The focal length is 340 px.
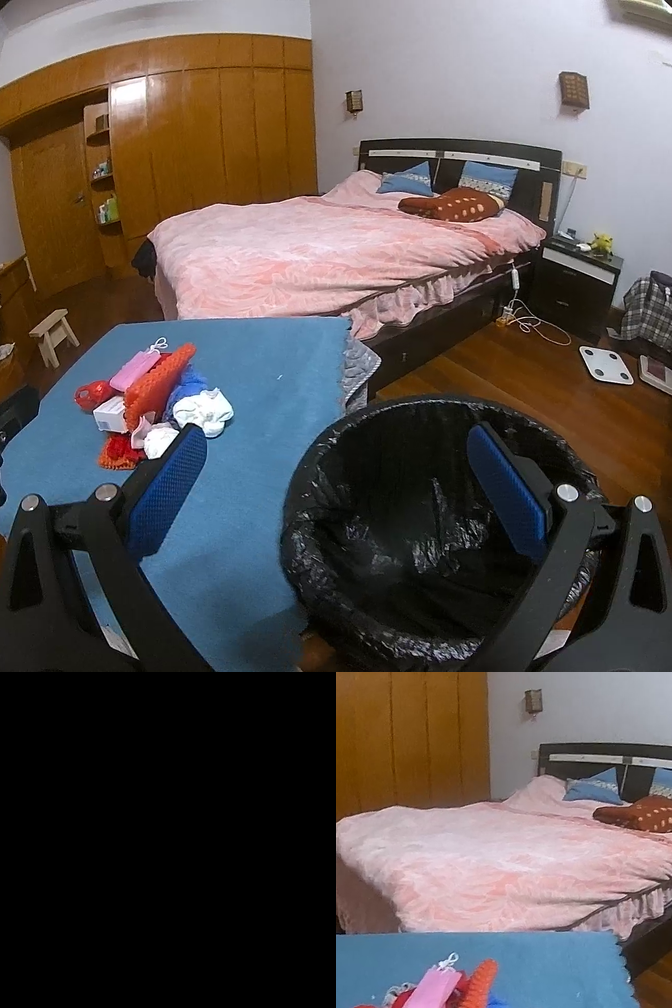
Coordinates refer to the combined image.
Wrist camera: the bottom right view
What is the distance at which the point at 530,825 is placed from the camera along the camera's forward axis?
1.688 meters

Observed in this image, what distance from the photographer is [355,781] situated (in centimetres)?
298.1

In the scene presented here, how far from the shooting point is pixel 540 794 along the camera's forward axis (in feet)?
8.725

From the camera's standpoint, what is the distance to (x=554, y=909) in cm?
88.6

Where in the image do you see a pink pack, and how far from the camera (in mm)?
(432, 999), 325 mm

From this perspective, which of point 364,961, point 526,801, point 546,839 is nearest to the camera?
point 364,961

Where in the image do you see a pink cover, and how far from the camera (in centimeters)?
(512,863), 100.6 centimeters

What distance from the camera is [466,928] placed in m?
0.732

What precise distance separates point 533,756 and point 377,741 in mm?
1513

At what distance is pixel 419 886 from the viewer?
80.7cm

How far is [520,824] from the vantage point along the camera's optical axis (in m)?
1.729

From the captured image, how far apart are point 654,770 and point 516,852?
162.1 cm

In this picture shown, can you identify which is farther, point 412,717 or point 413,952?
point 412,717

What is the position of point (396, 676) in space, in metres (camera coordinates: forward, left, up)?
(3.027, 1.025, 1.700)

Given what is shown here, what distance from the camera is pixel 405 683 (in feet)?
10.178

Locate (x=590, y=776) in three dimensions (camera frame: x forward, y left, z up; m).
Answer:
(2.728, -0.705, 0.546)

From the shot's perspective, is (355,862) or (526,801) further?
(526,801)

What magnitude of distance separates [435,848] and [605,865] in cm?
55.3

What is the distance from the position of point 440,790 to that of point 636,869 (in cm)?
275.9
